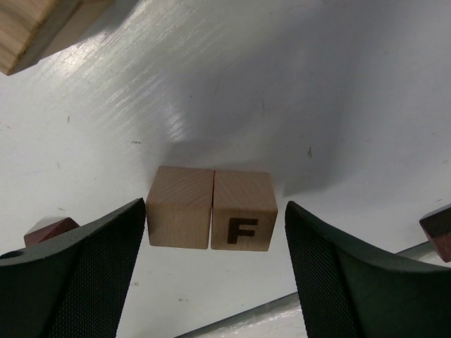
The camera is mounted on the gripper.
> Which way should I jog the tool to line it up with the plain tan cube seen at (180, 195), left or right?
Left
